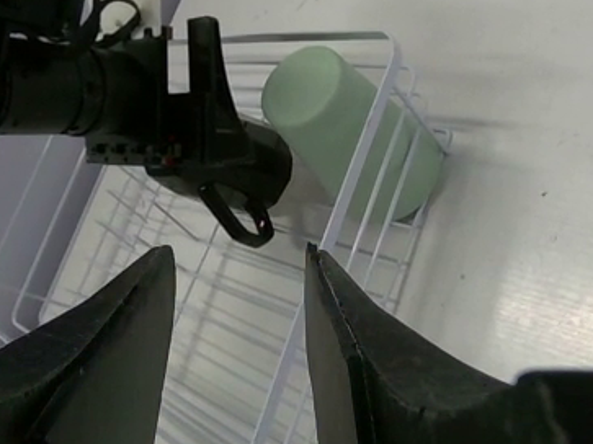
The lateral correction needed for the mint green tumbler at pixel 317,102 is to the right.
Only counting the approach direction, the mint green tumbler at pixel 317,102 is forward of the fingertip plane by 206 mm.
